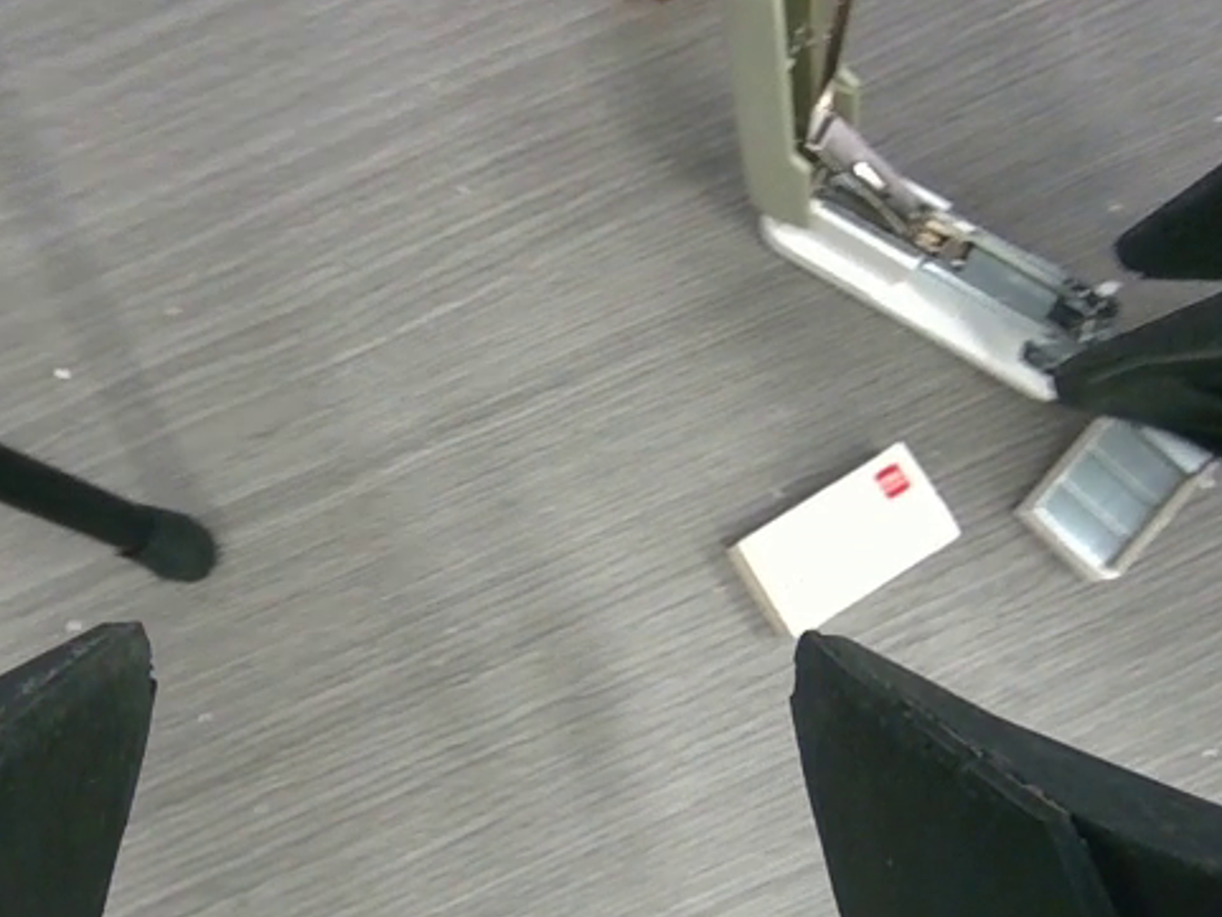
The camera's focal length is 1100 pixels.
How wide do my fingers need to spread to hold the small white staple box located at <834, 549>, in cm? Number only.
3.0
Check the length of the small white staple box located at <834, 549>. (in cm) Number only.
5.8
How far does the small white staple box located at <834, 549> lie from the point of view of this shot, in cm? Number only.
30.0
